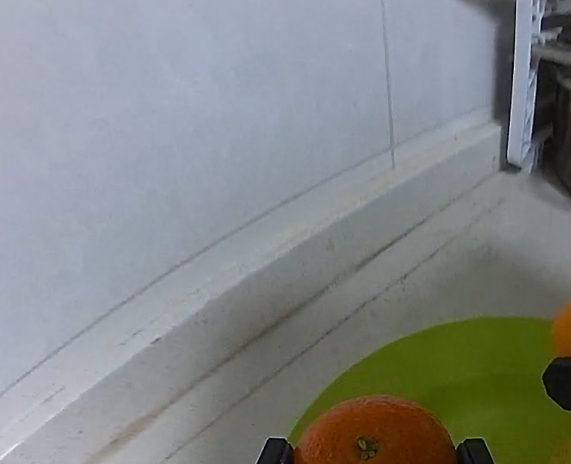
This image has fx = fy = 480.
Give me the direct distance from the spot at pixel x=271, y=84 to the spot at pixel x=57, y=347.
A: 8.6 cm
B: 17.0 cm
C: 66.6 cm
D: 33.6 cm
B: 17.0 cm

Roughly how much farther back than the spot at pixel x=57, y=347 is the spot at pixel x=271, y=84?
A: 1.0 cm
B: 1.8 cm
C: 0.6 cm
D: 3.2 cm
D: 3.2 cm

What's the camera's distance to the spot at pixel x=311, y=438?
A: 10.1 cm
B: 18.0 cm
A: 10.1 cm

